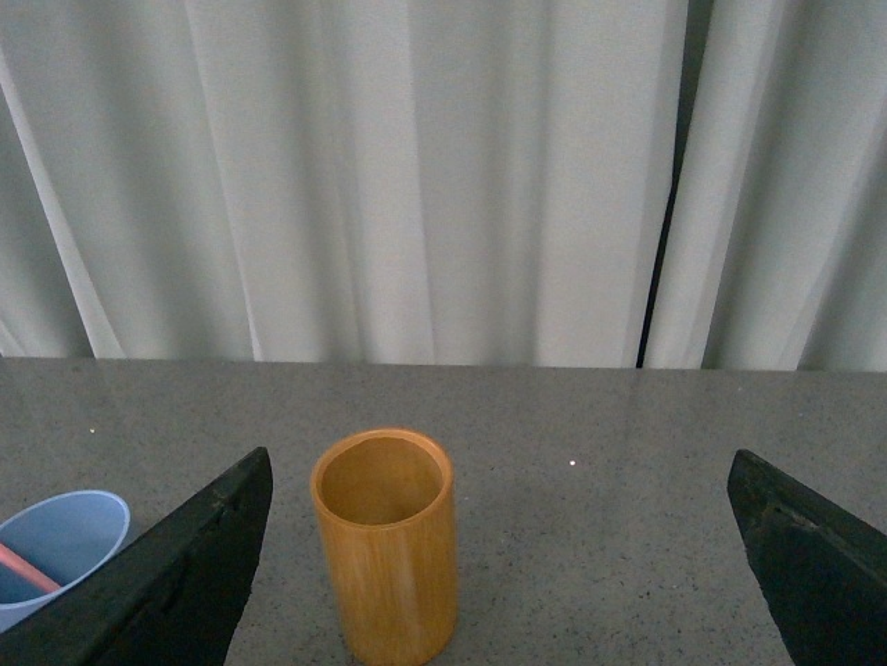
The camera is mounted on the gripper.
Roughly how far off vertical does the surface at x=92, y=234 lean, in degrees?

2°

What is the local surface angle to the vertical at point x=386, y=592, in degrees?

1°

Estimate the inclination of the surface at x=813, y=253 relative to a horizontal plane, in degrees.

87°

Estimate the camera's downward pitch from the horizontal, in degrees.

29°

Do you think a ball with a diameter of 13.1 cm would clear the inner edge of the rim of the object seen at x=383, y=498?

no

